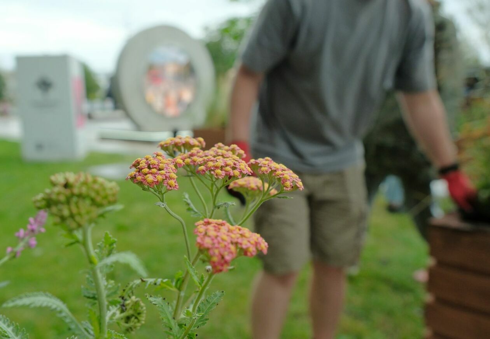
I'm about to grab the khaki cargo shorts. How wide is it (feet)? 1.6
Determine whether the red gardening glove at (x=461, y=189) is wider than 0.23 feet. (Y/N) Y
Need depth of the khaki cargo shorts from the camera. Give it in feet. 8.1
